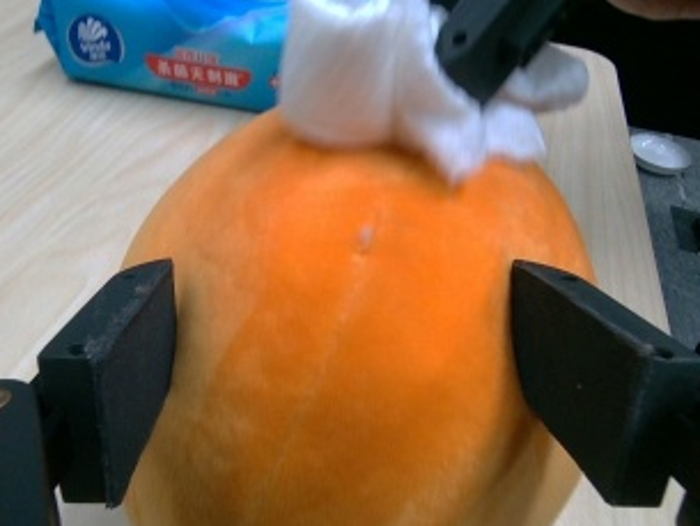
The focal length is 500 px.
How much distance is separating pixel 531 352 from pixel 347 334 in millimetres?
32

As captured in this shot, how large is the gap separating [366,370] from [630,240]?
222mm

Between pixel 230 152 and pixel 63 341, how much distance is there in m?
0.053

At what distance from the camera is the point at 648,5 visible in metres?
0.183

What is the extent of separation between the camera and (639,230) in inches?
10.25

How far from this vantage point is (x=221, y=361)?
8.1cm

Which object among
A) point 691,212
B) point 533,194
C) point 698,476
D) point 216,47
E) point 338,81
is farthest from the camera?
point 691,212

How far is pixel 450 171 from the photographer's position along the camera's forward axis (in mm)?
108

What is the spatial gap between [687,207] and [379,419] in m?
1.589

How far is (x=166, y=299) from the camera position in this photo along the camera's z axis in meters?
0.084

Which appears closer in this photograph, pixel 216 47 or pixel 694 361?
pixel 694 361

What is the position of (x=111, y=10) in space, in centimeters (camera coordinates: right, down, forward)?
(-12.8, -13.6, 25.3)

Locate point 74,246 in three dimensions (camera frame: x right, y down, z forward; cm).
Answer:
(-11.9, -0.7, 20.4)

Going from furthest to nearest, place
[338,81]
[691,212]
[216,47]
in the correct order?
[691,212]
[216,47]
[338,81]

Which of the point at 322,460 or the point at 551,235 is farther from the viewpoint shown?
the point at 551,235

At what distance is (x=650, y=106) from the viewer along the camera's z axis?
1410 millimetres

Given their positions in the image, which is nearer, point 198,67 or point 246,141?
point 246,141

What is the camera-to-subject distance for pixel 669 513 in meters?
0.160

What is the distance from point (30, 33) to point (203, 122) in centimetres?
17.3

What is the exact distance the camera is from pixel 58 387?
0.197ft

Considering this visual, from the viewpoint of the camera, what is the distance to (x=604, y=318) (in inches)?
2.93

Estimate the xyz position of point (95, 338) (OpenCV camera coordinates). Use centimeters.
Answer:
(-3.4, 1.0, 6.3)

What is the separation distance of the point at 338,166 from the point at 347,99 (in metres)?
0.013
